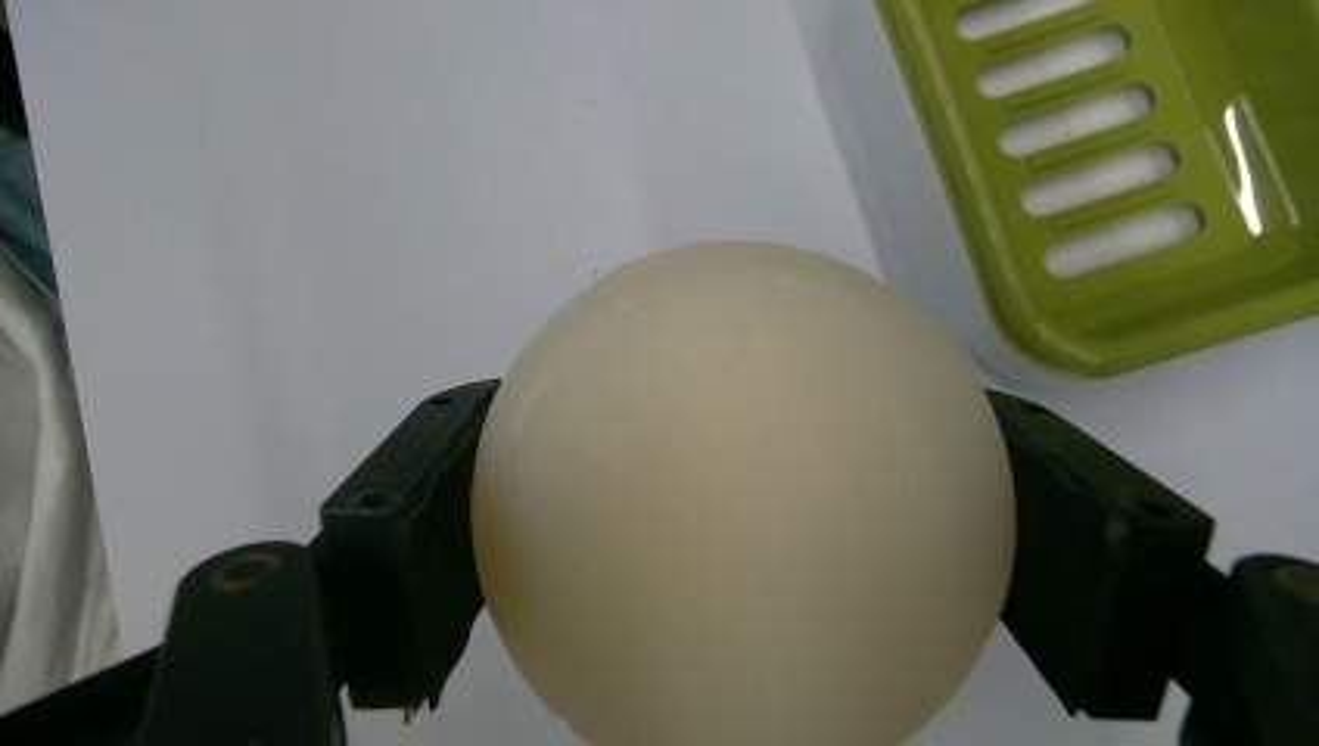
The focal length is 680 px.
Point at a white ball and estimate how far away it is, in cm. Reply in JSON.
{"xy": [745, 520], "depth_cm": 7.0}
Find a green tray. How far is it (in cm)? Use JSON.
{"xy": [1118, 116], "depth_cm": 18.1}
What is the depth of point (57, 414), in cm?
27.3
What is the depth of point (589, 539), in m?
0.07
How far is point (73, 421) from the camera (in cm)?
27.4
